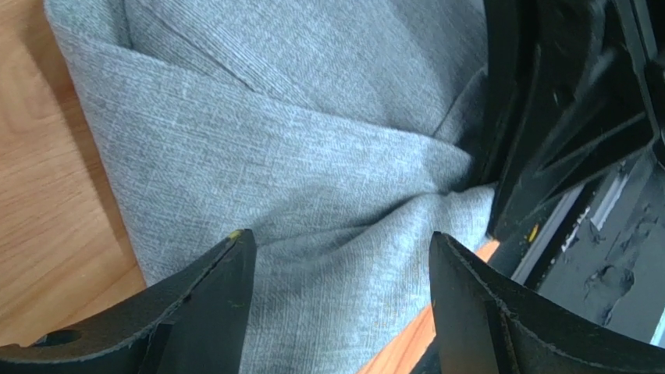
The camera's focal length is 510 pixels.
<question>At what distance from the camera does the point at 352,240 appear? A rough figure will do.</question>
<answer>193 mm</answer>
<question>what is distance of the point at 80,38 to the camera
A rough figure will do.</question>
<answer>143 mm</answer>
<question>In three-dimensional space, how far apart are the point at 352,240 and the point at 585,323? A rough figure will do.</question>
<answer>114 mm</answer>
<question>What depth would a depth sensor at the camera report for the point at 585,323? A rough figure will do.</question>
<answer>84 mm</answer>
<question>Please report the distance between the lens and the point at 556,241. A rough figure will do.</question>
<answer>299 mm</answer>
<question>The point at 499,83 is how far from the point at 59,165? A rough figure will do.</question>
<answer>160 mm</answer>
